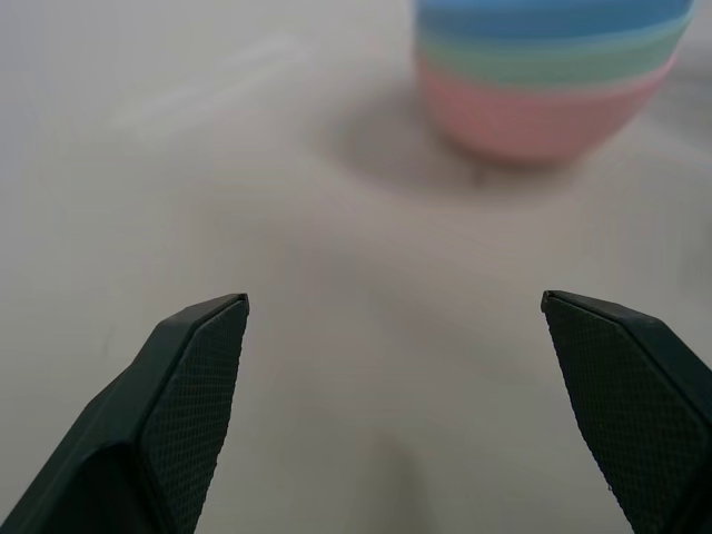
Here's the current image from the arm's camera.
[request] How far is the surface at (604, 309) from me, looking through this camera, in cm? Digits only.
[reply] 8.1
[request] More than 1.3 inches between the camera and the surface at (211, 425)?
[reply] Yep
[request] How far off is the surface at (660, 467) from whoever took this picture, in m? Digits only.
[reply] 0.064
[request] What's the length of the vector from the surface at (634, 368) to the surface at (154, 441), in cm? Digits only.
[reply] 7.4
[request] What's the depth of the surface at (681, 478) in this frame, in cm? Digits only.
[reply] 6.0
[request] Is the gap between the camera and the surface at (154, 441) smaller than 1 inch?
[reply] Nope
